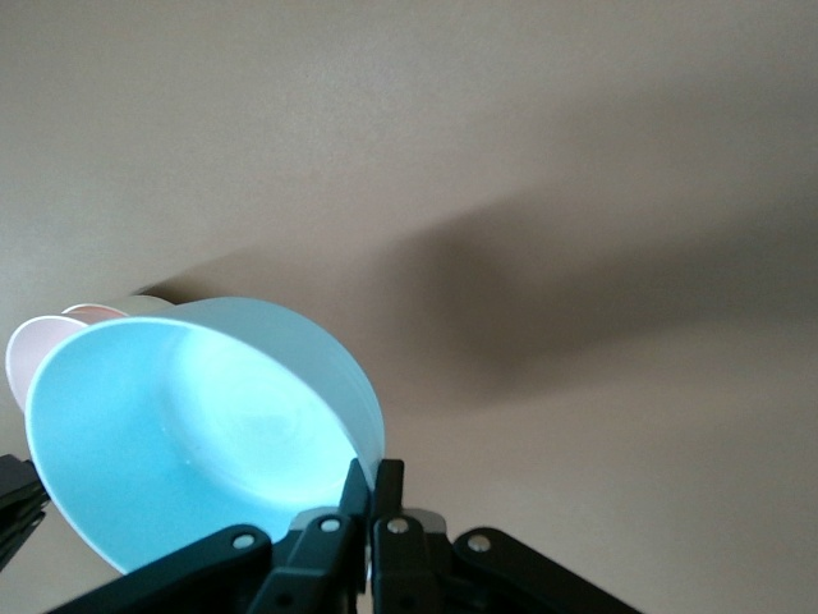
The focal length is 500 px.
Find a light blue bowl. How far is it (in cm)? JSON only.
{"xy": [188, 421], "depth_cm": 19.5}
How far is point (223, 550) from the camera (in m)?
0.106
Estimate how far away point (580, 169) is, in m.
0.253
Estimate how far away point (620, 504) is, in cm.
32.7
